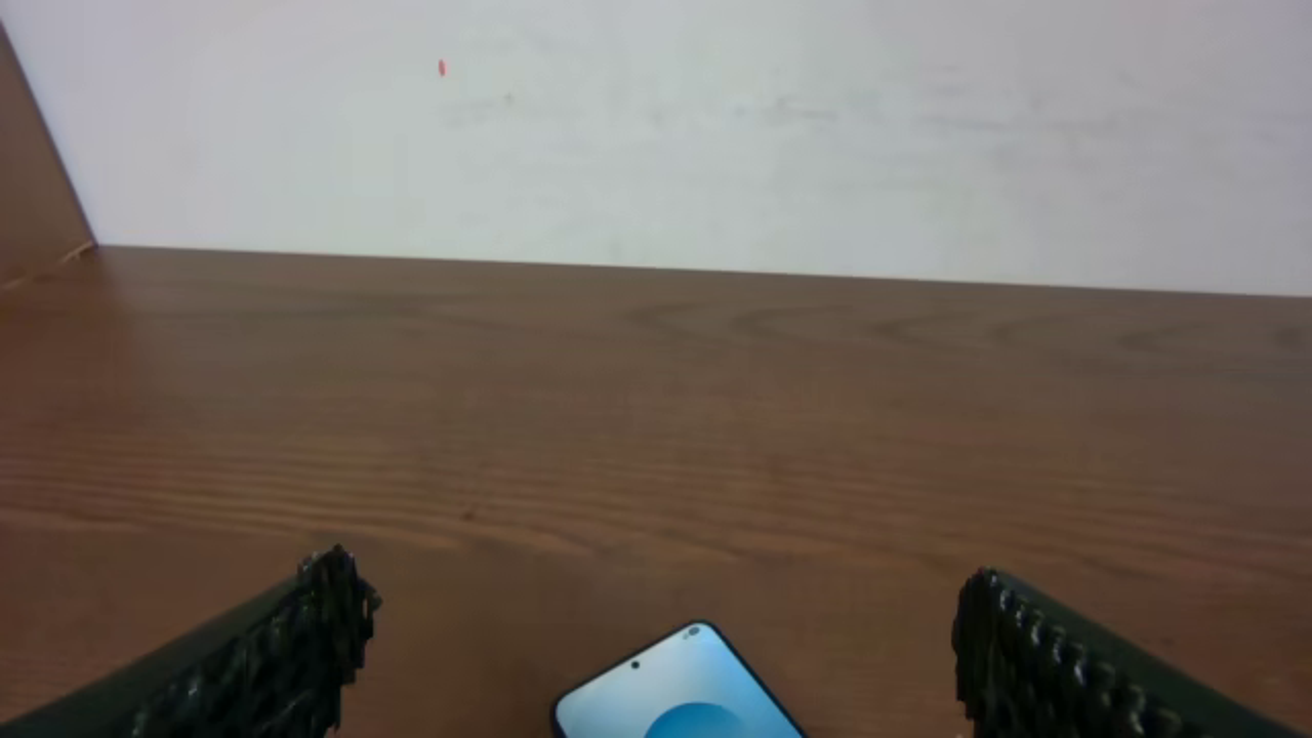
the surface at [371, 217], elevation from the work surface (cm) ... 4
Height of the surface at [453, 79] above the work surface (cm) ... 16
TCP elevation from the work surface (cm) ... 17
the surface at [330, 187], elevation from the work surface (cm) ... 7
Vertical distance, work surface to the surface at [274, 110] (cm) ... 13
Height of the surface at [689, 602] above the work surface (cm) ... 0
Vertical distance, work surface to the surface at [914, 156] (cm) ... 11
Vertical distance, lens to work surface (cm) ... 25
